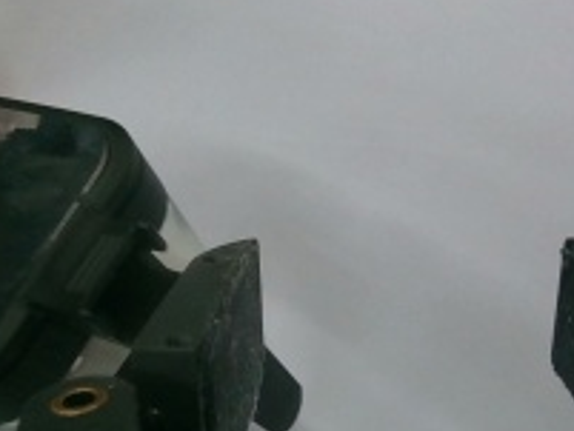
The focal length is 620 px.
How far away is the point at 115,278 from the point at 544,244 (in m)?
0.133

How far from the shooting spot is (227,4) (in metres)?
0.335

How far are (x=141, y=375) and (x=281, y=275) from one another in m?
0.151

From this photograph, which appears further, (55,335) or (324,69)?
(324,69)

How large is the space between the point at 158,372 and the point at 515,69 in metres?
0.219

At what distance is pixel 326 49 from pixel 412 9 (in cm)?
4.4

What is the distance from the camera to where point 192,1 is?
34.5cm

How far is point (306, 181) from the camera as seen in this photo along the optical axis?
245 mm

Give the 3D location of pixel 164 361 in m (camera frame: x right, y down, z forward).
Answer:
(-0.014, 0.016, 0.071)

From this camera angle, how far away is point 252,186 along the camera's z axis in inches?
9.90

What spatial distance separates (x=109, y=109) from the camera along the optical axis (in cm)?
31.0

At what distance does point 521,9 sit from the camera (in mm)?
266

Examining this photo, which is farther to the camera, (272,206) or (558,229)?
(272,206)

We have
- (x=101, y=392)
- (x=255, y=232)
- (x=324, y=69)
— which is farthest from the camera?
(x=324, y=69)

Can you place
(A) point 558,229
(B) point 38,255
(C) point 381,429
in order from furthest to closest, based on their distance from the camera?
(A) point 558,229
(C) point 381,429
(B) point 38,255

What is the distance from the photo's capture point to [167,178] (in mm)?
270

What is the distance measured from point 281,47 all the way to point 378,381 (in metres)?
0.175

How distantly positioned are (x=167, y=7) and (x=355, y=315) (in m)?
0.223

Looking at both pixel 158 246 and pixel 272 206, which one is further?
pixel 272 206

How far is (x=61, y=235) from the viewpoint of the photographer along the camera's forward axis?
13.9 centimetres

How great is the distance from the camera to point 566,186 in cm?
20.5

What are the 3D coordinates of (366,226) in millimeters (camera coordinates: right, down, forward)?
(29, 4, 222)

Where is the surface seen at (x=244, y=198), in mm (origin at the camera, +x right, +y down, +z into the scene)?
(-16, -6, 249)
